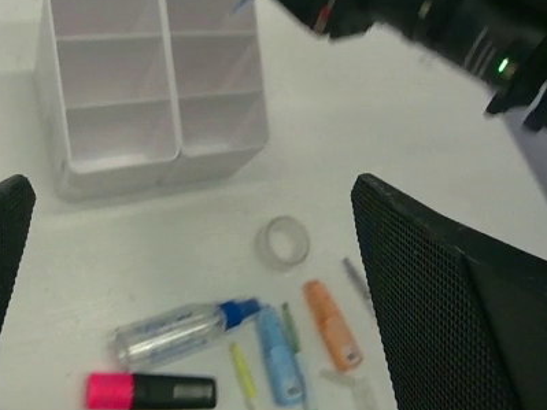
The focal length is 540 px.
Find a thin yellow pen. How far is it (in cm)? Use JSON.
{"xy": [241, 369], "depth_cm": 45.7}
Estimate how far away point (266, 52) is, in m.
0.658
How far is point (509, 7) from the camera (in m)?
0.289
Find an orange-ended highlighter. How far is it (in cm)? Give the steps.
Position in the image: (339, 342)
Edges: (309, 281), (352, 368)
Size in the image = sqrt((352 - 309)**2 + (368 - 281)**2) = 97 px
Actual size ~ 8.5 cm
Depth = focal length * actual size / size in the image = 540 * 8.5 / 97 = 47.3 cm
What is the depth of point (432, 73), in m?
0.763
